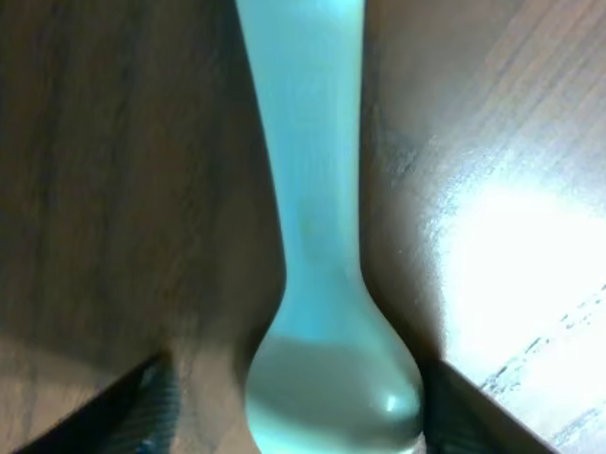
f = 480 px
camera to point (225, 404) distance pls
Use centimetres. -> 10
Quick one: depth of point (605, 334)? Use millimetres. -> 91
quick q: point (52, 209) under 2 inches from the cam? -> No
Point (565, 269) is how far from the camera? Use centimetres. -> 8
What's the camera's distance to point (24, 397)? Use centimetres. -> 10
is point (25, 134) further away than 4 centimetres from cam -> Yes
